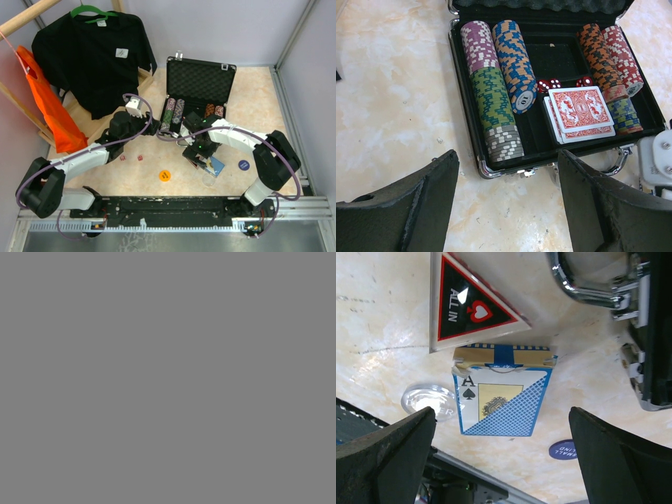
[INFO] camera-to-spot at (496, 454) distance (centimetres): 28.1
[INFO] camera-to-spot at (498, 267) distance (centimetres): 12.1
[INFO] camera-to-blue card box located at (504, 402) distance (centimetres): 17.0
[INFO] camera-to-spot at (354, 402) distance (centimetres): 20.5
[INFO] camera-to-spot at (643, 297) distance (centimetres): 9.5
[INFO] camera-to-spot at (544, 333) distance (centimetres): 15.1
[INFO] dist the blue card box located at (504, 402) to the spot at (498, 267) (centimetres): 9.1
